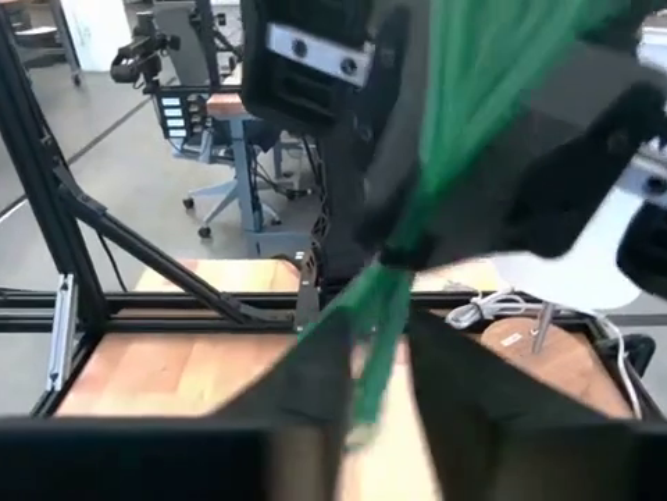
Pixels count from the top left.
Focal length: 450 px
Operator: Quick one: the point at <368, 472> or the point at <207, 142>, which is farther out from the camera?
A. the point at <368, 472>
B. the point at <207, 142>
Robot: B
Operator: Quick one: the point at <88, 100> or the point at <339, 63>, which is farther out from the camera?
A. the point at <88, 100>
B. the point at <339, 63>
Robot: A
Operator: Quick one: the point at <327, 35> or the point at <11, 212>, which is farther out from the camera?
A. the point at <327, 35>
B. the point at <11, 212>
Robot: B
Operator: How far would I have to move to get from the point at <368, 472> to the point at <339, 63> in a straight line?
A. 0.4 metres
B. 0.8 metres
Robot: A
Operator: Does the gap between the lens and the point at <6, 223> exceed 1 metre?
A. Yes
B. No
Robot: A
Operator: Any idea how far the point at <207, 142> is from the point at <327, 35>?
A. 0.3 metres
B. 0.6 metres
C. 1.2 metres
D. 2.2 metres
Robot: D
